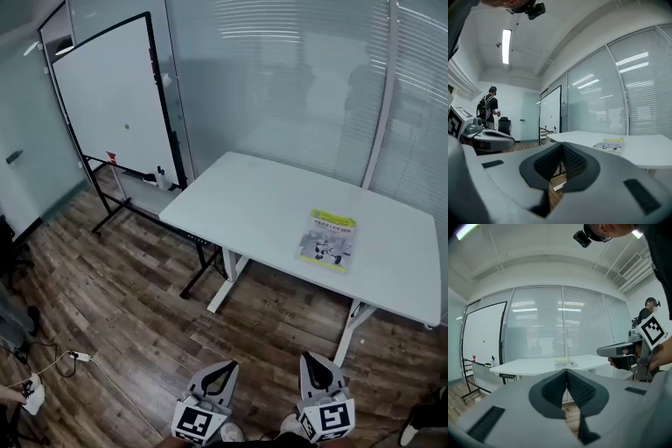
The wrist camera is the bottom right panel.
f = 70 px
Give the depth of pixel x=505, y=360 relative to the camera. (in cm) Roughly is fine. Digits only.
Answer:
94
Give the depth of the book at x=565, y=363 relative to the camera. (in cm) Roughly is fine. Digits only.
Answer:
59
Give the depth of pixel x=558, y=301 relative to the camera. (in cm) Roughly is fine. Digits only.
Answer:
120
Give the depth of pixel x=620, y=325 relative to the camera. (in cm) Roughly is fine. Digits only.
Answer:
131
